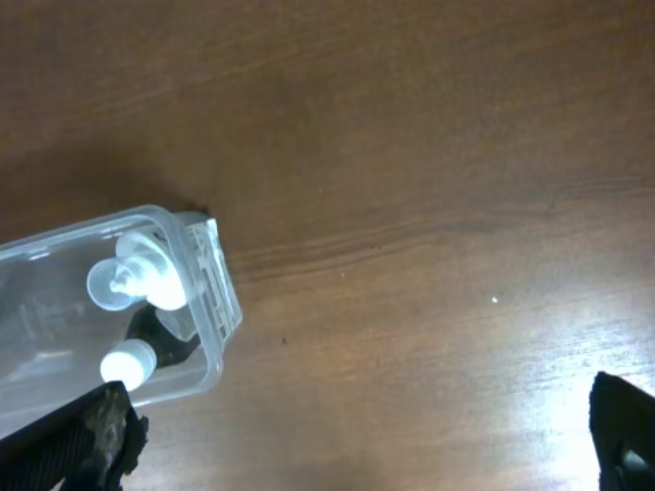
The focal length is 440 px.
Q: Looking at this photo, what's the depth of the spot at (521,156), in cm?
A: 35.3 cm
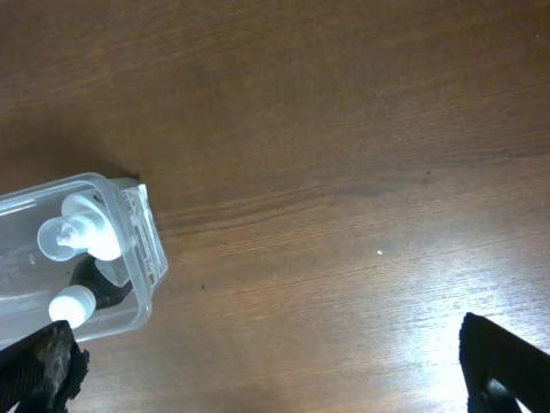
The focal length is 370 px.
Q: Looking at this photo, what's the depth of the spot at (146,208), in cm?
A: 37.7 cm
